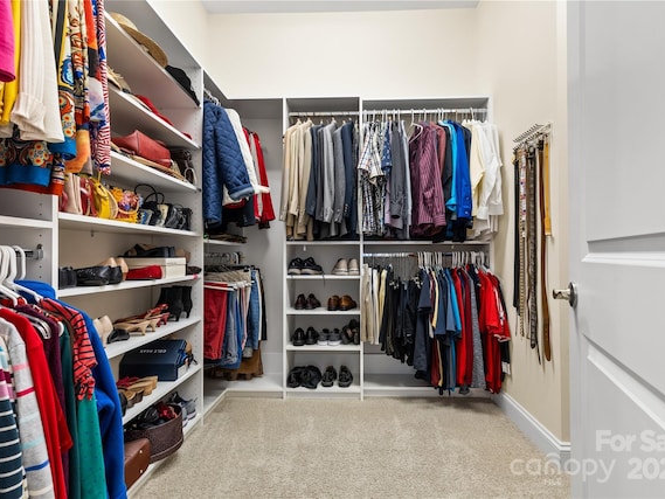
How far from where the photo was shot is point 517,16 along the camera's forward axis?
2214 millimetres

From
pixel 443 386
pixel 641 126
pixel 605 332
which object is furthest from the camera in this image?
pixel 443 386

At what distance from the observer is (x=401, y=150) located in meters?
2.54

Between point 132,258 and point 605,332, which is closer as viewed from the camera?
point 605,332

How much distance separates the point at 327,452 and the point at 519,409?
1.17 m

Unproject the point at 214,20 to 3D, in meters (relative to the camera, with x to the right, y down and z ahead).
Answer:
(-0.98, -1.91, 3.16)

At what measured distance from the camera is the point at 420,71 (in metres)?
3.07

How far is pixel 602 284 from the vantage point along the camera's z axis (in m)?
0.74

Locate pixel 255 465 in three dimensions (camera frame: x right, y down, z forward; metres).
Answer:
(-0.37, 1.05, 1.83)

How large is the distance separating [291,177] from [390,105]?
3.14ft

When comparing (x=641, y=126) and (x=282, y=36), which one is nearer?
(x=641, y=126)

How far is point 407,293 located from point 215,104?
1.73m

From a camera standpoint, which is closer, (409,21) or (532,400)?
(532,400)

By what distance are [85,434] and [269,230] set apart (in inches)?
89.6

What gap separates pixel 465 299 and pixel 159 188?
80.4 inches

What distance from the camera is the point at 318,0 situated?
3.01 m

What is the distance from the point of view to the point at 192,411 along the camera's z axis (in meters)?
2.23

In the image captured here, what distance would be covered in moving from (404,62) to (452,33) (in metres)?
0.44

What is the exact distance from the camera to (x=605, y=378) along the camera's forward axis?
0.74 metres

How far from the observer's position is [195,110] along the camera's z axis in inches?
89.5

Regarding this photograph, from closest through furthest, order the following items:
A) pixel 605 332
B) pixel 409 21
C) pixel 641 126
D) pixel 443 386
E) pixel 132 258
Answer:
pixel 641 126 < pixel 605 332 < pixel 132 258 < pixel 443 386 < pixel 409 21

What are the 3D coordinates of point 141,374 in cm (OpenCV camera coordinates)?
(-100, 66, 201)

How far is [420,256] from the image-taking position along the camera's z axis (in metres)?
2.67
